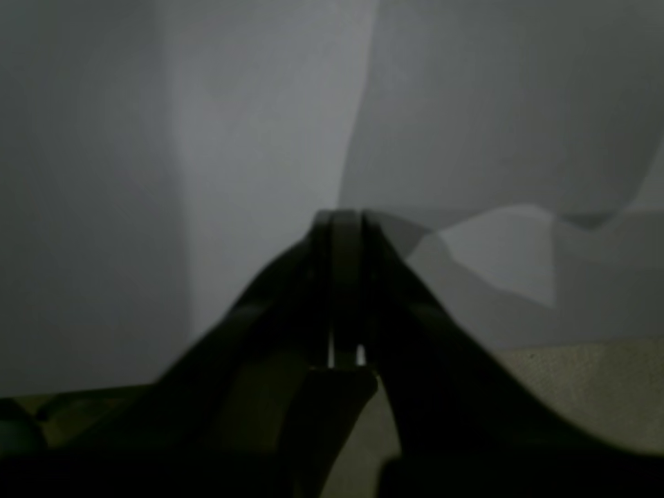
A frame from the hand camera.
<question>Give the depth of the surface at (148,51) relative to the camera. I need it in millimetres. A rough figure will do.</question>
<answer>136 mm.</answer>
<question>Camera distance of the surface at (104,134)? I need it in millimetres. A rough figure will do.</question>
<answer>153 mm.</answer>
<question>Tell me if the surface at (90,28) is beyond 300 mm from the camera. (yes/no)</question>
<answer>No.</answer>
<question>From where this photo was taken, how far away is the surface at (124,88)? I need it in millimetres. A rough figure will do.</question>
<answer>143 mm.</answer>
